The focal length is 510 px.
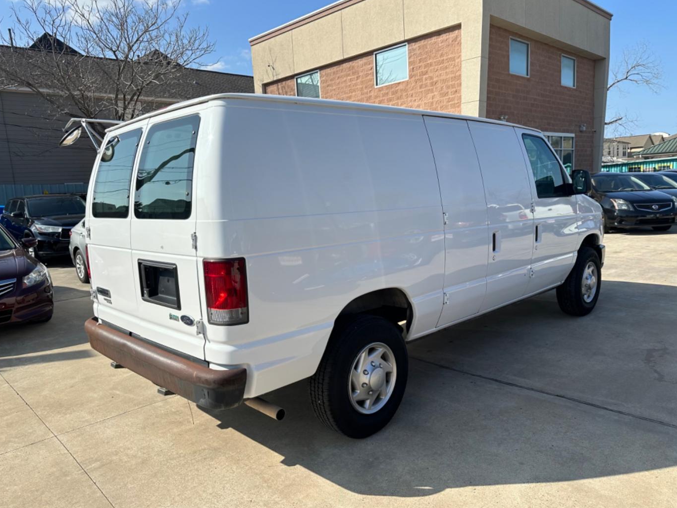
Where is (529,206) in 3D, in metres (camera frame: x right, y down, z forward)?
(1.86, -0.46, 4.96)

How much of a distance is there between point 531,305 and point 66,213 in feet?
33.6

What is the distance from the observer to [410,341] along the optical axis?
13.2 feet

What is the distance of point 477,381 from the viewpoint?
439 centimetres

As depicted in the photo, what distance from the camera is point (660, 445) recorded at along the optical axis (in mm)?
3259

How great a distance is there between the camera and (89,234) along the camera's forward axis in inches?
155

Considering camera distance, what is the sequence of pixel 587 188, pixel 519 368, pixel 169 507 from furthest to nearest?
1. pixel 587 188
2. pixel 519 368
3. pixel 169 507

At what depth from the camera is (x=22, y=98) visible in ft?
67.9

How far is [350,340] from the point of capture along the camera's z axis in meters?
3.27

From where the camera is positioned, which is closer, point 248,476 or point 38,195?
point 248,476

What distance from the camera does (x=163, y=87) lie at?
19.3 m

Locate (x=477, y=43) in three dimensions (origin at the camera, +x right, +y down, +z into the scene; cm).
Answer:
(389, -588, 1425)

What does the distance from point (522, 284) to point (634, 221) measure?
9.87 meters

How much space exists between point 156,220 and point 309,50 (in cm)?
1718

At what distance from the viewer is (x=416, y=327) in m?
3.90

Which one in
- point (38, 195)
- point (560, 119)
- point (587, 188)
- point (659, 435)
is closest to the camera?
point (659, 435)

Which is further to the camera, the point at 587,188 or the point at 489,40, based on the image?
the point at 489,40

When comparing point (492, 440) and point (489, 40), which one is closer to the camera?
point (492, 440)

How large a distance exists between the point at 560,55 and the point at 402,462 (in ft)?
61.3

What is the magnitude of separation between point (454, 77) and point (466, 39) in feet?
3.58

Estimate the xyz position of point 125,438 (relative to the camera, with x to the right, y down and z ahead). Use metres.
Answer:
(-1.53, 1.32, 3.61)

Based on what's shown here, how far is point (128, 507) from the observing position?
9.35ft

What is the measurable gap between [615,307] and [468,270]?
3394 mm
